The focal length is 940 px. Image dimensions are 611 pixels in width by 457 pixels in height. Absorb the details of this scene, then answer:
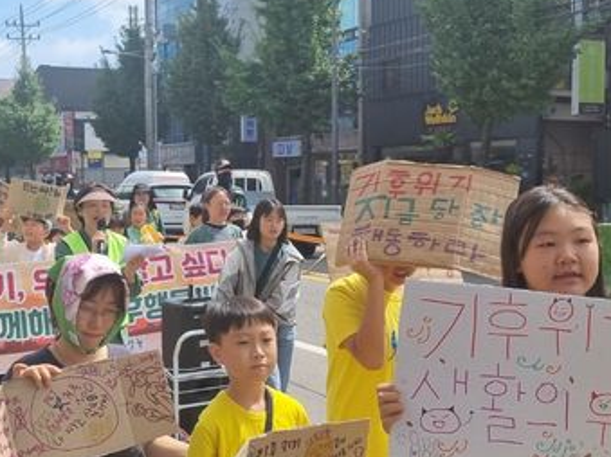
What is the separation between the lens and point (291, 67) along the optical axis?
3533 cm

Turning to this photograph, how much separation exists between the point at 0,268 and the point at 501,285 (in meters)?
4.64

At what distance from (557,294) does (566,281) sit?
0.66 feet

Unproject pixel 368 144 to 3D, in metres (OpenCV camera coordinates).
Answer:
(2.54, -3.41, 38.23)

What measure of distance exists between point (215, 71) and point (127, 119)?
9443 millimetres

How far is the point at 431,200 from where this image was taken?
11.3 ft

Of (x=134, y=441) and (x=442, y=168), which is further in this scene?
(x=442, y=168)

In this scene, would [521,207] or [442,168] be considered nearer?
[521,207]

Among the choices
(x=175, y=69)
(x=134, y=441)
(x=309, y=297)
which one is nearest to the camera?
(x=134, y=441)

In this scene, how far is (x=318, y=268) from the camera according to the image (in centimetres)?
1937

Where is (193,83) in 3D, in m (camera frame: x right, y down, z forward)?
(-5.12, -6.63, 42.49)

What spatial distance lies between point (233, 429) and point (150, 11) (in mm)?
39610

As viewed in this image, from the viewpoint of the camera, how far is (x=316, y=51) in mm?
35321

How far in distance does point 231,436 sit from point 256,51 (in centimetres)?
3455

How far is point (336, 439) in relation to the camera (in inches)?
108

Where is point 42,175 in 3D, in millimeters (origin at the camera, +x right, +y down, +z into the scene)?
(-18144, -3670, 63575)

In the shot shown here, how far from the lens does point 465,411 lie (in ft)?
7.51

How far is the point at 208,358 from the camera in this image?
268 inches

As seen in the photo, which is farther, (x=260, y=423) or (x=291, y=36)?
(x=291, y=36)

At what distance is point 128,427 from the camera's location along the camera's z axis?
270cm

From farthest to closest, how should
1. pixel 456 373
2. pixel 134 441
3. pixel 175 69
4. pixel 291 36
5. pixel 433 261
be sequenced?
1. pixel 175 69
2. pixel 291 36
3. pixel 433 261
4. pixel 134 441
5. pixel 456 373

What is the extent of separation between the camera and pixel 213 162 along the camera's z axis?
4927 centimetres

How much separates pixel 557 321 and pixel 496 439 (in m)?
0.32
